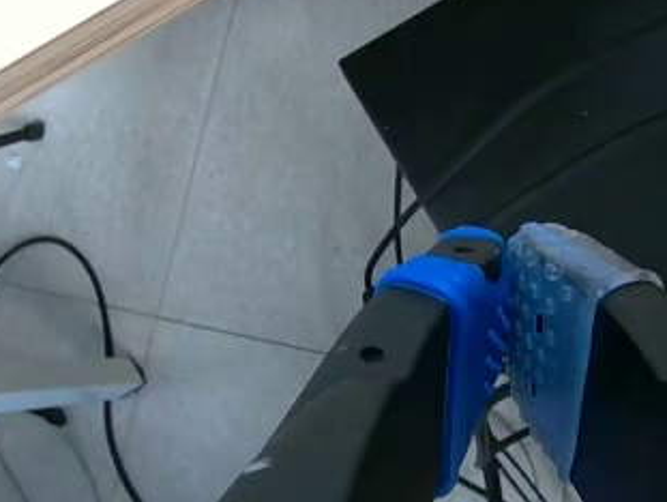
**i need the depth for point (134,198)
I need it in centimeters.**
It's about 98.3 cm away.

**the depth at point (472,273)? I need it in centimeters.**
10.9 cm or so.

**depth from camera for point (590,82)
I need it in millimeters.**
Close to 389 mm.

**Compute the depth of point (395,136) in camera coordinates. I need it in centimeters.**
The depth is 40.5 cm.

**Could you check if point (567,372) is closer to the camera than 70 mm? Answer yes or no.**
no

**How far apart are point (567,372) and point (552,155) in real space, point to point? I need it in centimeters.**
About 30.1 cm apart.

